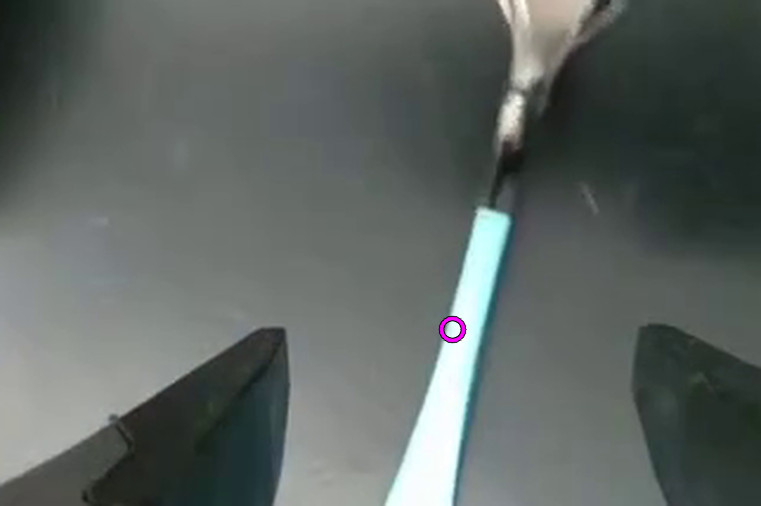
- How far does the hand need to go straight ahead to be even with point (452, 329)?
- 34 millimetres
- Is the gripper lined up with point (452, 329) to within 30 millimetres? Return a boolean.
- true
